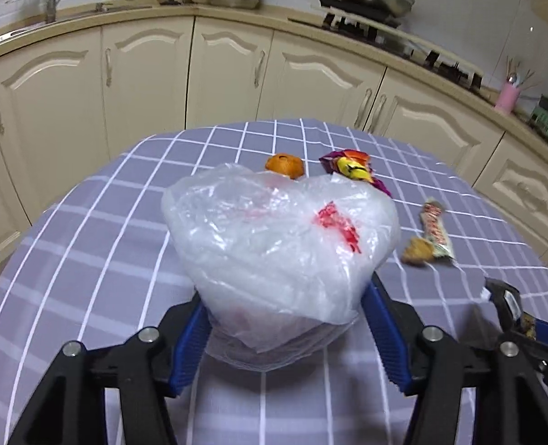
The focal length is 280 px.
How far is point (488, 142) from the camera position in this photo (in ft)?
2.01

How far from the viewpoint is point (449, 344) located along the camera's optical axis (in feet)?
0.21

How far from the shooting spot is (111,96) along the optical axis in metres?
0.82

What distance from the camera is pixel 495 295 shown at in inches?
5.02

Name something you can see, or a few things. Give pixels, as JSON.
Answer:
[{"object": "clear plastic bag", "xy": [282, 245]}]

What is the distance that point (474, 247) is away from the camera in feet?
0.75

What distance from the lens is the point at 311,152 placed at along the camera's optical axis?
0.29 metres

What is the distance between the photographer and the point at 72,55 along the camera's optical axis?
59.1 cm

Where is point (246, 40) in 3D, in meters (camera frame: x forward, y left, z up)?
(0.862, 0.109, 0.661)

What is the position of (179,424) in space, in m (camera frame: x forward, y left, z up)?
(0.101, 0.046, -0.096)

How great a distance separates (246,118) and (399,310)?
3.514ft

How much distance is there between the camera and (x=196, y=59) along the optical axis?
1.01 metres

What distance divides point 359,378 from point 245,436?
0.228 feet

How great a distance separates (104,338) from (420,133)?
0.87 m

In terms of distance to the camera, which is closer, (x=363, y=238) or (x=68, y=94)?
(x=363, y=238)

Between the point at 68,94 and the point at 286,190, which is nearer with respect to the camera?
the point at 286,190

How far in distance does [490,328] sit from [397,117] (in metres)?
0.73

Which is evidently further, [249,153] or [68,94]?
[68,94]
